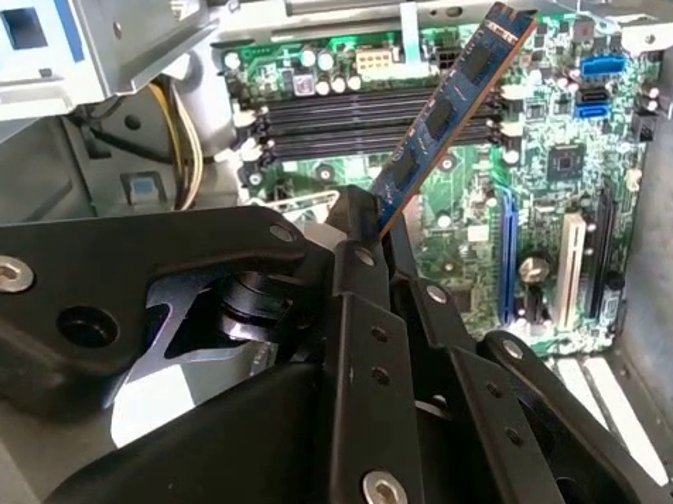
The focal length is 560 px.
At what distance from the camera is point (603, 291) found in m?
0.382

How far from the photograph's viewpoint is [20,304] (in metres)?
0.070

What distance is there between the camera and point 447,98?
141 millimetres

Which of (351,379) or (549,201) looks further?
(549,201)

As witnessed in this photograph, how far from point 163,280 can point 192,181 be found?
267 millimetres

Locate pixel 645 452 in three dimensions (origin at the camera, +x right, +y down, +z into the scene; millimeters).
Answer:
(193, 125, 344)

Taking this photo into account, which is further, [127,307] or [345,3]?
[345,3]

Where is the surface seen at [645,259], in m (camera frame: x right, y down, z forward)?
(0.199, 0.005, 0.354)

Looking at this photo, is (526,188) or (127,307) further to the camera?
(526,188)

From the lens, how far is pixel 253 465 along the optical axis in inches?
2.70

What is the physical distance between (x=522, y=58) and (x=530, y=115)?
0.034 meters

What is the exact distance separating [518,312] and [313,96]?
0.205 meters

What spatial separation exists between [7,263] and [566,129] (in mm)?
318

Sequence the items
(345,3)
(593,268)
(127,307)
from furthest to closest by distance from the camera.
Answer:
(593,268) → (345,3) → (127,307)

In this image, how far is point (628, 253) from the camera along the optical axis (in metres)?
0.373

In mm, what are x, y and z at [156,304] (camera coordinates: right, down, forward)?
(-29, 8, 90)

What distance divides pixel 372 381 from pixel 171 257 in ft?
0.122

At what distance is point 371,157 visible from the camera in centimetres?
33.9

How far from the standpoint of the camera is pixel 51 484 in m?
0.063

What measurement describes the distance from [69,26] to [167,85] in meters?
0.162

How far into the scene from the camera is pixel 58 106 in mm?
175

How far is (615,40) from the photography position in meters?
0.298

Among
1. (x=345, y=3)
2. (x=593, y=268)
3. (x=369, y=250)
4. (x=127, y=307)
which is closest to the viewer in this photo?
(x=127, y=307)
